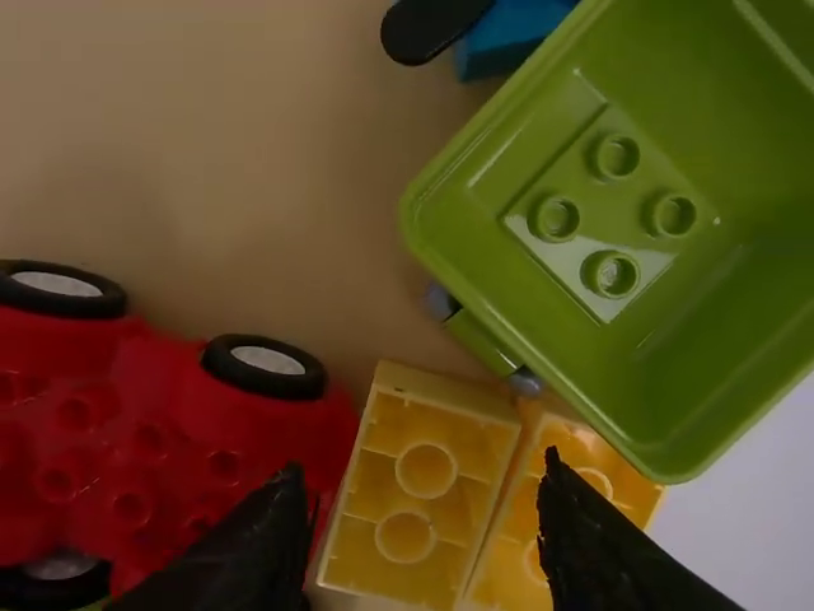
Operator: Determine how far the end effector tips are from the green bin seen at x=611, y=261.
Robot: About 0.059 meters from the green bin seen at x=611, y=261.
Operator: depth of the red car seen at x=154, y=446
Robot: I'd estimate 0.101 meters.
Operator: What left-right shift would put the TCP in line with the red car seen at x=154, y=446?
Robot: My estimate is 0.055 meters to the left.
